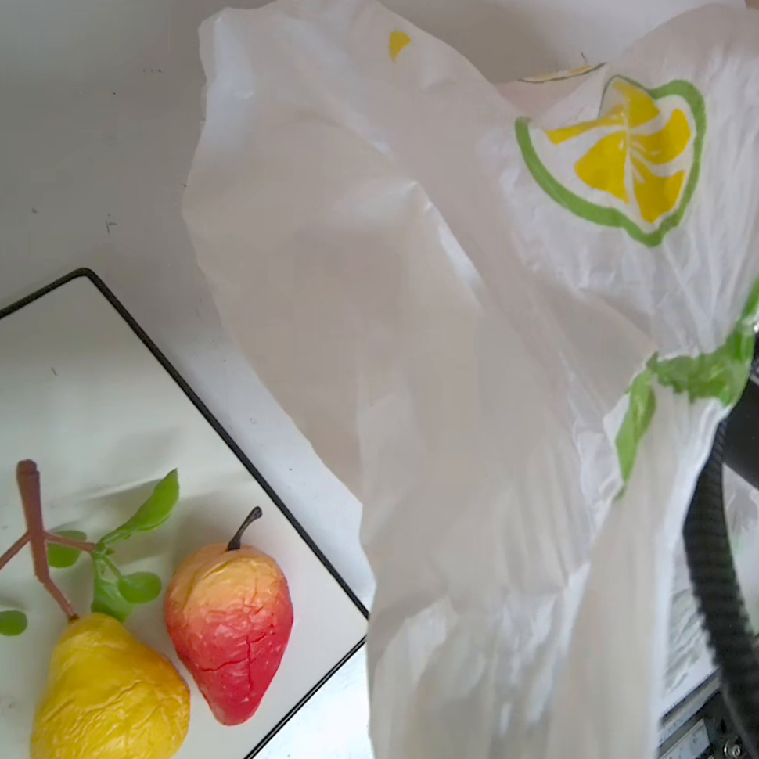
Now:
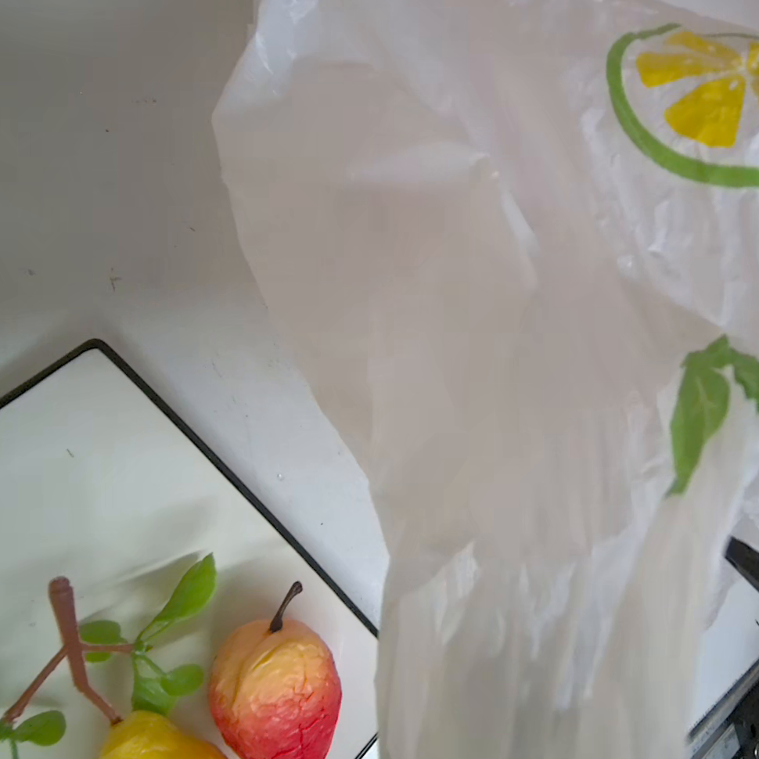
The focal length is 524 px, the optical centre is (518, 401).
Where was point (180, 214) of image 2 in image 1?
[174, 171]
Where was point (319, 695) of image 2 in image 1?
[269, 611]
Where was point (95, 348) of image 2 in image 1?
[84, 276]
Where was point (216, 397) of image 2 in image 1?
[195, 338]
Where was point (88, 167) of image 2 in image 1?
[93, 122]
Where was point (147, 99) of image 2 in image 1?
[152, 67]
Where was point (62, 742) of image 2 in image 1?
[23, 637]
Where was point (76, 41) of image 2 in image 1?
[91, 12]
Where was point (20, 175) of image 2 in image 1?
[30, 123]
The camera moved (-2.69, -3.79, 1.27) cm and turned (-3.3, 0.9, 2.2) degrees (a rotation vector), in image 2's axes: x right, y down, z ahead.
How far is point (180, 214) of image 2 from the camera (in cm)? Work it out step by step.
Match in image 1: (174, 171)
Lens distortion: small, but non-square pixels can throw off triangulation
Depth ≈ 25.6 cm
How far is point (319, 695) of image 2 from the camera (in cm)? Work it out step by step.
Match in image 1: (269, 611)
Lens distortion: small, but non-square pixels can throw off triangulation
Depth ≈ 21.9 cm
